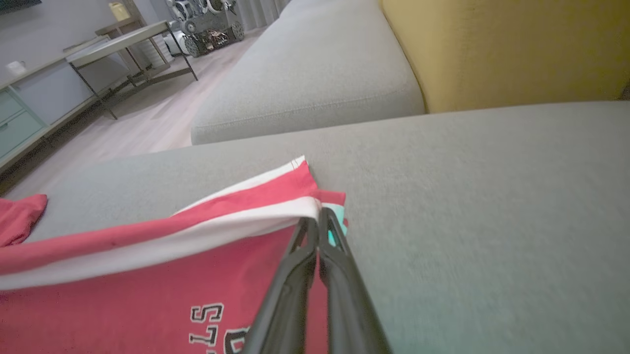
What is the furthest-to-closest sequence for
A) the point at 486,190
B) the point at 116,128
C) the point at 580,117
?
the point at 116,128, the point at 580,117, the point at 486,190

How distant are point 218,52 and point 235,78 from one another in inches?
98.50

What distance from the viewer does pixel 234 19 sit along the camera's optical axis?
2795mm

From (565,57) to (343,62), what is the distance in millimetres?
397

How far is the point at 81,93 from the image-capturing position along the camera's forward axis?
193.2cm

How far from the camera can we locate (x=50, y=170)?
4.958ft

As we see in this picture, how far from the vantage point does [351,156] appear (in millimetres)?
290

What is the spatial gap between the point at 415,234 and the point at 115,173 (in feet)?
1.626

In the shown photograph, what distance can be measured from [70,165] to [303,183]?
198.3 centimetres

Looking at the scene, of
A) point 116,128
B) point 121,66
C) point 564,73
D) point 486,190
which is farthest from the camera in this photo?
point 121,66

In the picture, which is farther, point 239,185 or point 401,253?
point 239,185

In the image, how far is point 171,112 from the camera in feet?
5.528

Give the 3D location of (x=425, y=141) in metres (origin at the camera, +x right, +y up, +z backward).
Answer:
(0.129, 0.064, -0.282)

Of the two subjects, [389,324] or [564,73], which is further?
[564,73]

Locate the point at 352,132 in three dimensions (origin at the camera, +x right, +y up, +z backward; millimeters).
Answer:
(51, 89, -336)

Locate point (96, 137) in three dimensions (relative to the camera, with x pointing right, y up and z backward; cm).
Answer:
(-159.6, 43.2, -171.5)

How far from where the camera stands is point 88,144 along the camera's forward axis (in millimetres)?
1659

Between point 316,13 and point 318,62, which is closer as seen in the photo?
point 318,62

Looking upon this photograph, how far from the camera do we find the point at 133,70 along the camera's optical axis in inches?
94.60

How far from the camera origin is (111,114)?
188.2 centimetres

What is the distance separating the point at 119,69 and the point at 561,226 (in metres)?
3.182

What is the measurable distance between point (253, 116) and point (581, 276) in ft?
1.815

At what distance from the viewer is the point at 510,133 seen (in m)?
0.264
